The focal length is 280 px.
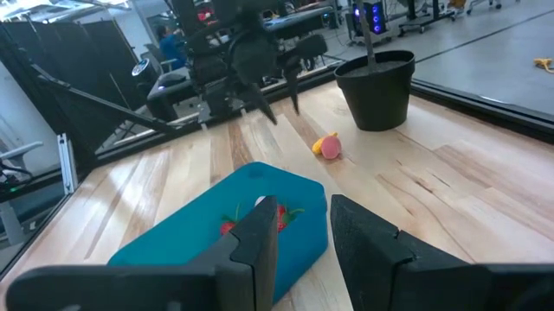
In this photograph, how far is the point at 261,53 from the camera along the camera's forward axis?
33.9 cm

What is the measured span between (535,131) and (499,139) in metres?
0.03

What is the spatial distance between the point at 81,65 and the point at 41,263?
3465 millimetres

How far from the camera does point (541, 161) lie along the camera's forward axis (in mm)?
296

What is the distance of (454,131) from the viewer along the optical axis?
39.0cm

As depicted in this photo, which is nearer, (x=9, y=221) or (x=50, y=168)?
(x=50, y=168)

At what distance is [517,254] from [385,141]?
0.23 m

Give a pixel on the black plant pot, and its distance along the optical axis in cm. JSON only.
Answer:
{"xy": [377, 89], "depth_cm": 40.6}

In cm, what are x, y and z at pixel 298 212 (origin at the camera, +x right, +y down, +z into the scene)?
(2.2, 6.0, 30.6)

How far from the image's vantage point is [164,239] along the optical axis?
28.8cm

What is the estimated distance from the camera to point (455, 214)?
272 millimetres

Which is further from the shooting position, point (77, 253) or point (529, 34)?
point (529, 34)

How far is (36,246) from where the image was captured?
457 mm

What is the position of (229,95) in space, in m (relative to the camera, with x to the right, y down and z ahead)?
(-0.071, -0.091, 0.415)

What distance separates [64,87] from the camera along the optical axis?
2.037ft

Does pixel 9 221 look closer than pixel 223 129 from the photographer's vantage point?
No

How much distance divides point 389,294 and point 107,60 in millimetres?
4189

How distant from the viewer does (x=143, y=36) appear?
3.99 m
